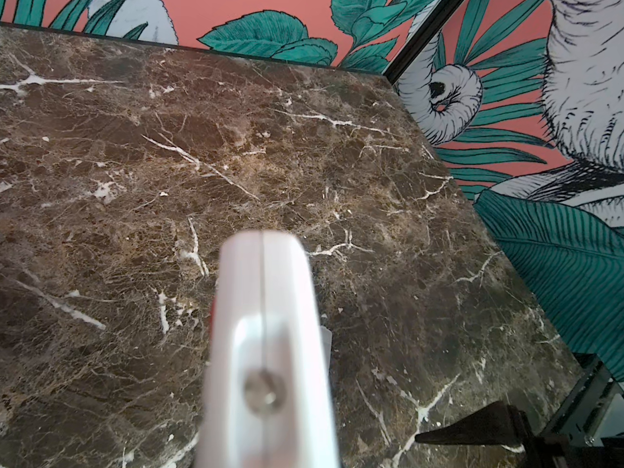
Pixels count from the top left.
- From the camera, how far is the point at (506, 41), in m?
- 0.736 metres
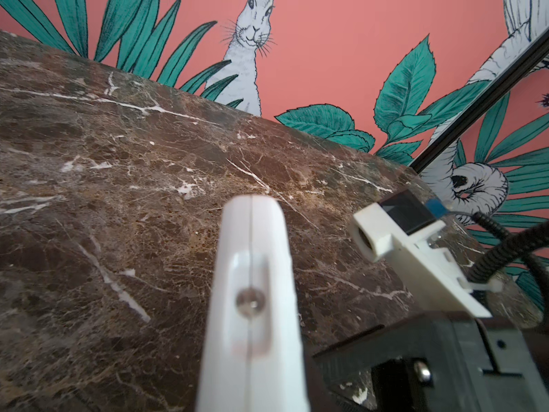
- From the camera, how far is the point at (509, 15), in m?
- 0.546 metres
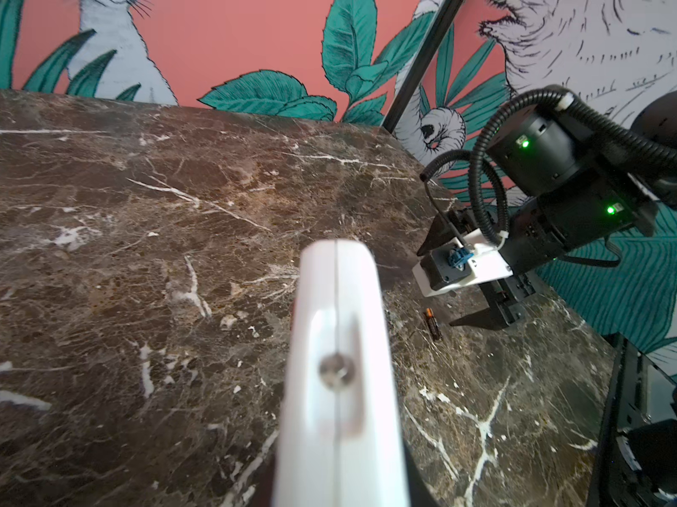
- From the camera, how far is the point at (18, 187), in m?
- 0.271 metres
